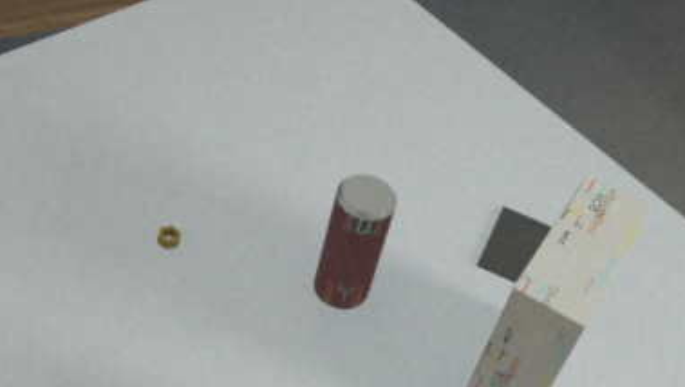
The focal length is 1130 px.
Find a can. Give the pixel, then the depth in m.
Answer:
(355, 241), 0.981 m

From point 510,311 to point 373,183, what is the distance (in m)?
0.189

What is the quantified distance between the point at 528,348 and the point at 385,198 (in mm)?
189

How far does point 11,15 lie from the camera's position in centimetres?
198.9

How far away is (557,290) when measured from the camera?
849mm

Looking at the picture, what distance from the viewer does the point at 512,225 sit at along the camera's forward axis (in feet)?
3.827

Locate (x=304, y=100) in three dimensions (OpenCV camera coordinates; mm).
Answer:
(-41, -100, 1246)

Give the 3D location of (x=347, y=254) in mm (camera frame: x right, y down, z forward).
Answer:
(5, 53, 995)

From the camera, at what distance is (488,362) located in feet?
2.975

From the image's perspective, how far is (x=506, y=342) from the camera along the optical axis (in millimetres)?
882

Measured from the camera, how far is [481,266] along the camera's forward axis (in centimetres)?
112.1

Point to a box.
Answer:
[546, 315]

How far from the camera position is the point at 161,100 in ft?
3.953

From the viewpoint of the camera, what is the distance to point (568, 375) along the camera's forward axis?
1.049 meters
